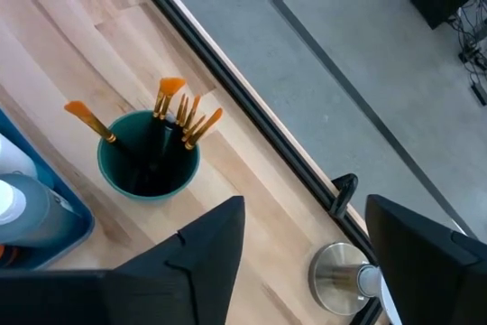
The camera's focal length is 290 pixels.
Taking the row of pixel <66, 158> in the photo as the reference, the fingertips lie below it.
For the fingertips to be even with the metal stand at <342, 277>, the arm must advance 0.221 metres.
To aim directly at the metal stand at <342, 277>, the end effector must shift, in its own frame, down.
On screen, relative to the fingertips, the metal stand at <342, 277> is lower.
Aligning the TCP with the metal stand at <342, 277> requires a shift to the right.
